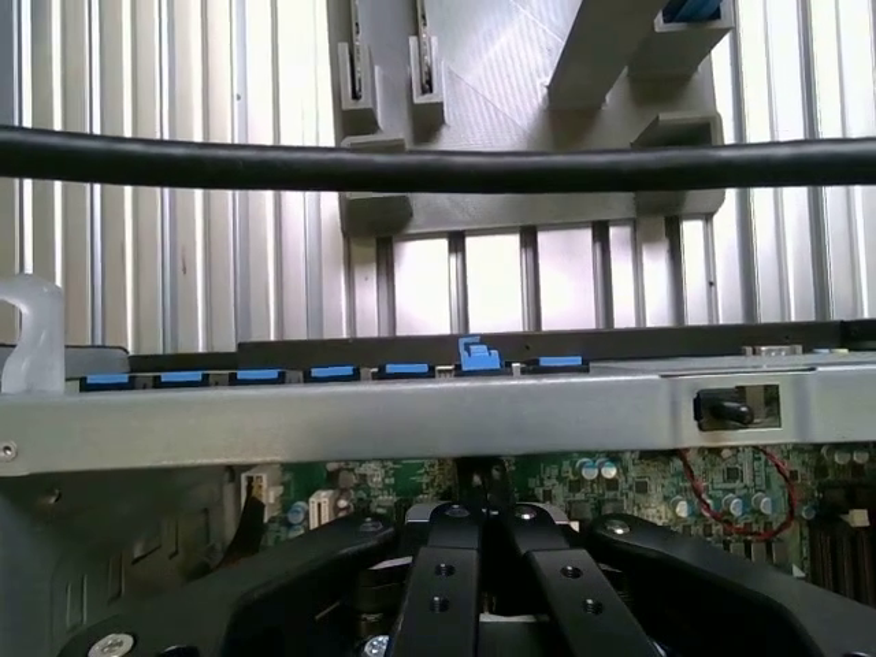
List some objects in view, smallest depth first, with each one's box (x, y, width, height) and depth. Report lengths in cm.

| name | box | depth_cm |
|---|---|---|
| metal server chassis | [0, 352, 876, 124] | 12.0 |
| blue plastic clip | [385, 363, 45, 12] | 14.0 |
| blue plastic clip | [85, 374, 45, 12] | 14.1 |
| blue plastic clip | [311, 365, 45, 14] | 14.3 |
| blue plastic clip | [160, 371, 44, 12] | 14.4 |
| white plastic hook | [0, 274, 66, 120] | 14.9 |
| blue plastic clip | [459, 337, 43, 35] | 15.3 |
| red wire | [679, 446, 118, 95] | 26.4 |
| green circuit board | [266, 445, 610, 127] | 26.7 |

